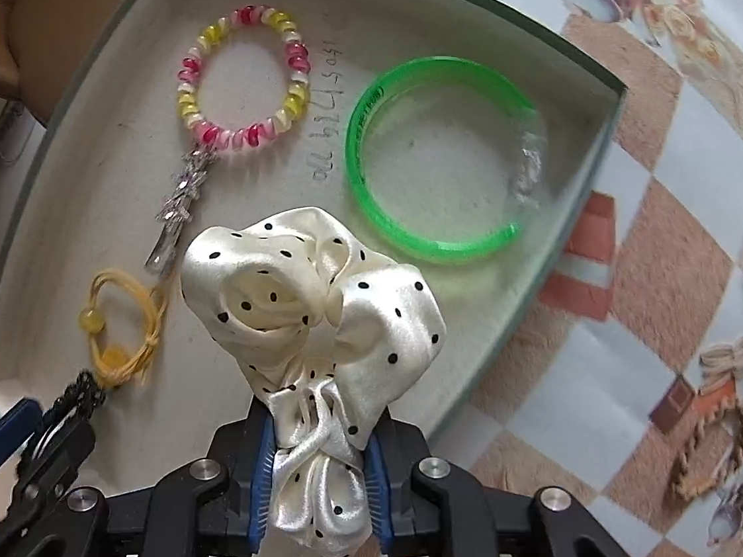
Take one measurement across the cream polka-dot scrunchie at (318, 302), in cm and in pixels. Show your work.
Actual size ≈ 5.3 cm
Opposite edges: (255, 400), (446, 327)
Apparent size = √((446 - 255)² + (400 - 327)²) = 204 px
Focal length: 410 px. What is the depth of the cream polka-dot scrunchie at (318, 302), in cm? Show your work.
Depth = focal length × actual size / apparent size = 410 × 5.3 / 204 = 10.7 cm
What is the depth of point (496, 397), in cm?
14.8
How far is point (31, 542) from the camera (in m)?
0.052
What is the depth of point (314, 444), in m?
0.095
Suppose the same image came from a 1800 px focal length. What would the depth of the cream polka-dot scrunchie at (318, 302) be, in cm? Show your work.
Depth = focal length × actual size / apparent size = 1800 × 5.3 / 204 = 46.8 cm
